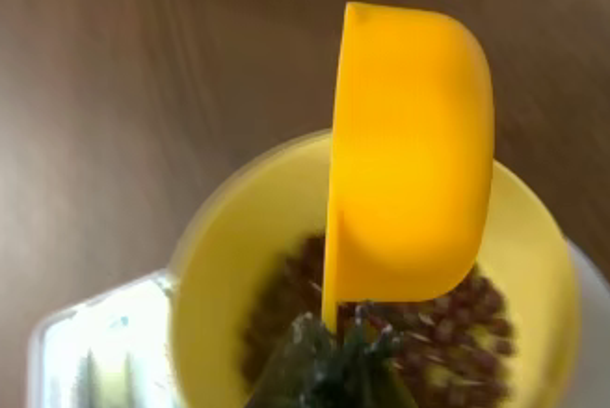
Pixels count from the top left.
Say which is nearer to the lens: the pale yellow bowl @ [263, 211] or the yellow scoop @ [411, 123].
The yellow scoop.
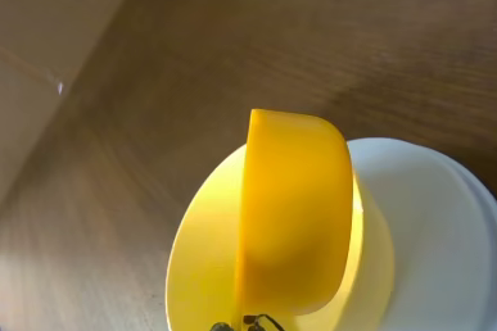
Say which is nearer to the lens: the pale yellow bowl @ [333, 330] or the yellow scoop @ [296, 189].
The yellow scoop.
